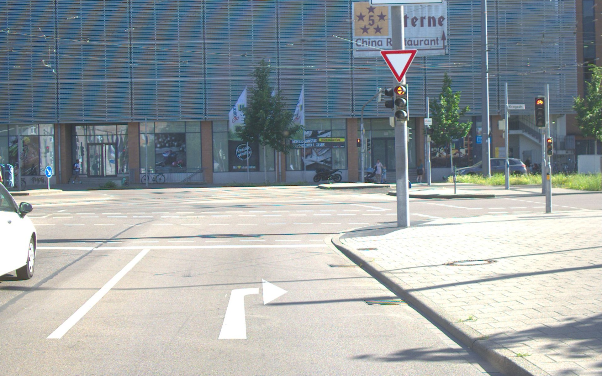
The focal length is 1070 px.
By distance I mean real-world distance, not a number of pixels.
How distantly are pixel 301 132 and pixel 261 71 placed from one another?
9.40m

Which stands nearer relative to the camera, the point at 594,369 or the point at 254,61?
the point at 594,369

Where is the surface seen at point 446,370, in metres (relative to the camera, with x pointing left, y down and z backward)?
(-1.16, 1.46, -8.43)

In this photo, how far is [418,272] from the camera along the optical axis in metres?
14.7

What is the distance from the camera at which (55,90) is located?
78443 millimetres

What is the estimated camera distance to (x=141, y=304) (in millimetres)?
12104

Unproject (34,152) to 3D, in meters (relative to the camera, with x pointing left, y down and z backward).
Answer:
(19.44, -2.29, -79.01)

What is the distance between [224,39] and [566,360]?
71.6 meters

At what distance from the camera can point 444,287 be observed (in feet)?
42.5

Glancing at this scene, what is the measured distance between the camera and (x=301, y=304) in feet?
39.7

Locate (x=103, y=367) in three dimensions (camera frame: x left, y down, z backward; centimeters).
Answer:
(154, 143, -846)

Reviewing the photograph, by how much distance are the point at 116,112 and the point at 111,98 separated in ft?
3.45

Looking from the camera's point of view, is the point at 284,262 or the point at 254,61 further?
the point at 254,61

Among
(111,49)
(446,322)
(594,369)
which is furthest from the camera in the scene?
(111,49)

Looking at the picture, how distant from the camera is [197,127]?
79.1 m

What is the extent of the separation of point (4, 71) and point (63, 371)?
7326 centimetres

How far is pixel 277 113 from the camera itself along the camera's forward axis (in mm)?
70020

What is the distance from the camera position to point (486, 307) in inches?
440

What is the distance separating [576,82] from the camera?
7859cm

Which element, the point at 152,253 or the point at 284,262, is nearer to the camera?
the point at 284,262

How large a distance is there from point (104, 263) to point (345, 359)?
8.70m

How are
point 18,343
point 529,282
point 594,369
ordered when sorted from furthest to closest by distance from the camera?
1. point 529,282
2. point 18,343
3. point 594,369

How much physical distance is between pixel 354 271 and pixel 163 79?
64.2m
